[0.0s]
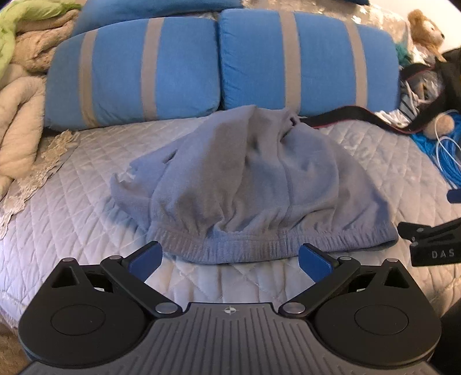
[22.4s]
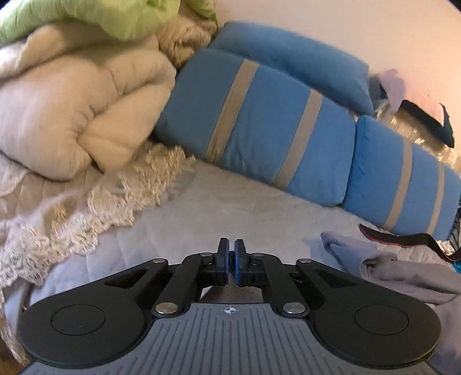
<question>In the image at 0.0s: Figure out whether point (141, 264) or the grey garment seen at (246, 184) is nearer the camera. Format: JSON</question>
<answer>{"value": "point (141, 264)"}</answer>
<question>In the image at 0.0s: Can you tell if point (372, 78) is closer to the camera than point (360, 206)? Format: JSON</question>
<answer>{"value": false}</answer>
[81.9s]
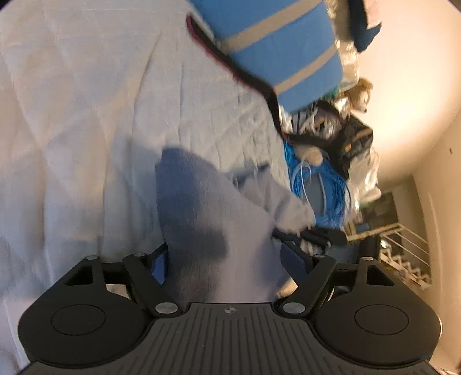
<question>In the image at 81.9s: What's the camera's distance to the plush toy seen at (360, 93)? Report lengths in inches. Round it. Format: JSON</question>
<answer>{"value_in": 35}</answer>
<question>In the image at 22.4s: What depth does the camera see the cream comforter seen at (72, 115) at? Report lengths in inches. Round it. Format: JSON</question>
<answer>{"value_in": 10}</answer>
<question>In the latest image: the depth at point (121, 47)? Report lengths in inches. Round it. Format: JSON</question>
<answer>{"value_in": 5}</answer>
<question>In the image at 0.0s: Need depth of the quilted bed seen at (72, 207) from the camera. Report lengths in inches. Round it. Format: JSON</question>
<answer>{"value_in": 12}</answer>
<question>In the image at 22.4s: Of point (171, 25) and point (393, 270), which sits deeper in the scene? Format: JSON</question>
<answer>{"value": "point (171, 25)"}</answer>
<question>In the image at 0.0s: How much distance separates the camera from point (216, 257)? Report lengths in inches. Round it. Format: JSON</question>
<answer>{"value_in": 9}</answer>
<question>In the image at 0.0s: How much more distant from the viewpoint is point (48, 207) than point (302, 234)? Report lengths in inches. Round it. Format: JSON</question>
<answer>{"value_in": 2}</answer>
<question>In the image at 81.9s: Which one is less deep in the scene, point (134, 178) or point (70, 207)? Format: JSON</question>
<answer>{"value": "point (70, 207)"}</answer>
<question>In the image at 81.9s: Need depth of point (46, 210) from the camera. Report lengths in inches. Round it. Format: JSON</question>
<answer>{"value_in": 3}</answer>
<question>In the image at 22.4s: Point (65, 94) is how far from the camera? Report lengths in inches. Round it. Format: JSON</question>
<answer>{"value_in": 9}</answer>
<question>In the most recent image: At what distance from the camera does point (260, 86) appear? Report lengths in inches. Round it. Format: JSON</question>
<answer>{"value_in": 19}</answer>
